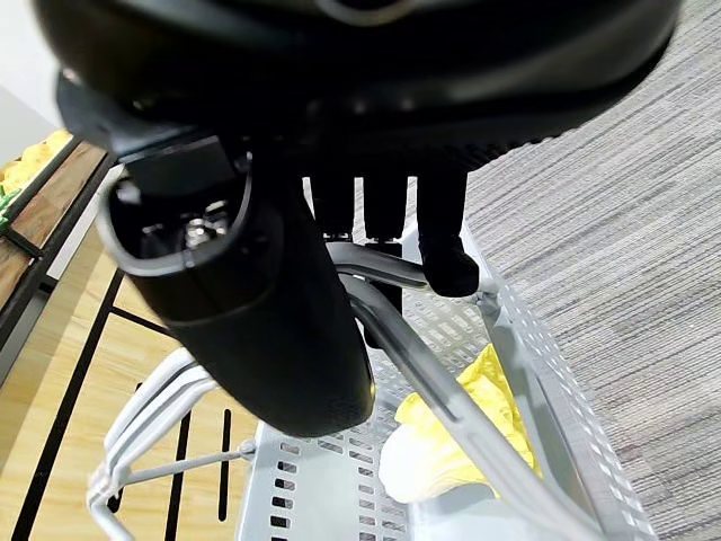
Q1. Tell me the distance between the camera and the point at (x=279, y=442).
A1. Roughly 28.3 centimetres

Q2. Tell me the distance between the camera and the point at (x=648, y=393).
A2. Roughly 48.8 centimetres

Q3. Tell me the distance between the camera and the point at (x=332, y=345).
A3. Roughly 7.9 centimetres

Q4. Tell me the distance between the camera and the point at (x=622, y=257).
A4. Roughly 60.6 centimetres

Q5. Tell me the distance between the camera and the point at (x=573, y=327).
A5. Roughly 59.1 centimetres

